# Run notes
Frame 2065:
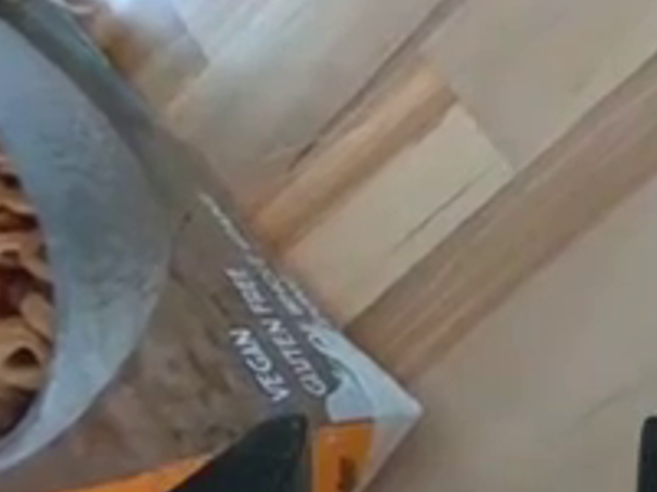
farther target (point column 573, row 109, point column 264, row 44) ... Point column 264, row 44
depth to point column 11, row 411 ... 179 mm
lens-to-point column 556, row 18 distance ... 246 mm
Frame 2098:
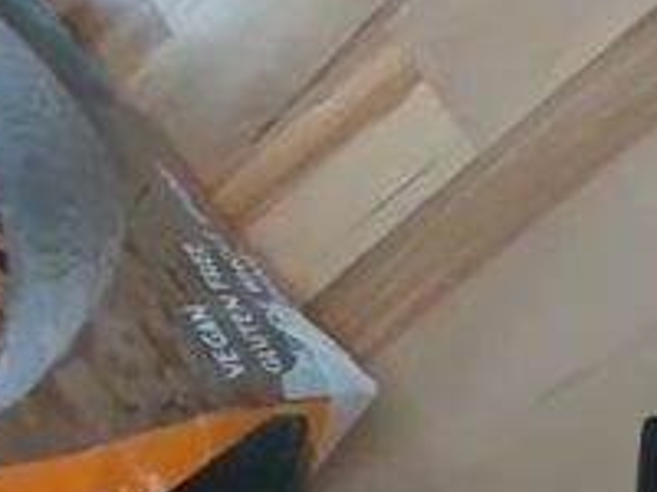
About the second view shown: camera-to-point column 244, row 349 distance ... 222 mm
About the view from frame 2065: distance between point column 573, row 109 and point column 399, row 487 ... 97 mm
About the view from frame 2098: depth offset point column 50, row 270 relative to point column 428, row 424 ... -35 mm
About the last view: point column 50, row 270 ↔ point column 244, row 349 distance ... 42 mm
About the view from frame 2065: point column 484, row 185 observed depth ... 250 mm
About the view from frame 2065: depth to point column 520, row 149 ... 246 mm
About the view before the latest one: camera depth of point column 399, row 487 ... 250 mm
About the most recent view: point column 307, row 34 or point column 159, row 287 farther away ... Point column 307, row 34
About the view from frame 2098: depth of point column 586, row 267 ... 229 mm
